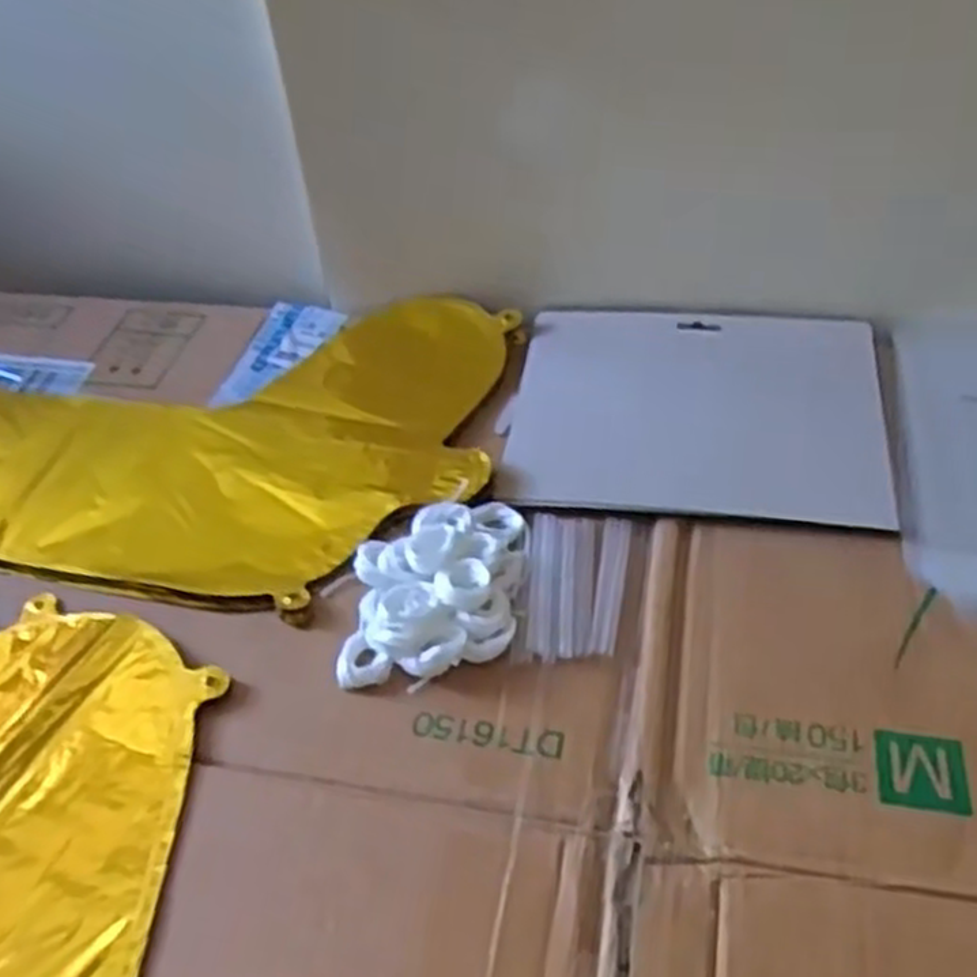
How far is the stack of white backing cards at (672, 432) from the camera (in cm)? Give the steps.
Edge pixels: (505, 407), (887, 435)
True size: about 20.4 cm
Size in pixels = sqrt((887 - 505)^2 + (435 - 407)^2) = 383 px
Focal length: about 1040 px
Depth = focal length * true size / size in pixels = 1040 * 20.4 / 383 = 55.4 cm
